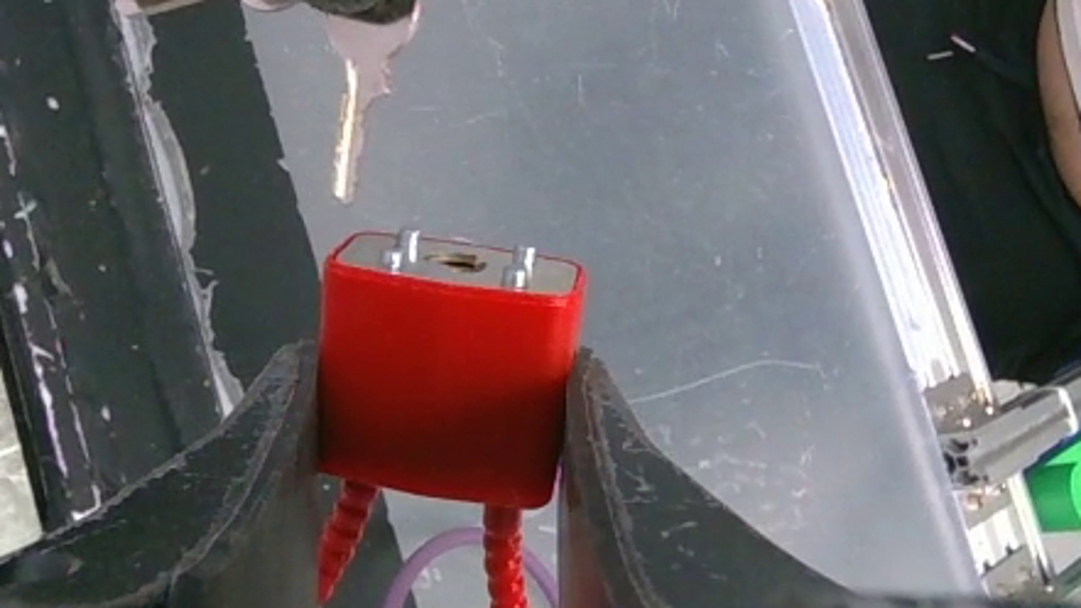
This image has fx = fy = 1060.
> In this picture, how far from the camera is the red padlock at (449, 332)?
5.1 in
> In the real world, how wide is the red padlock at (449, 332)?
1.2 in
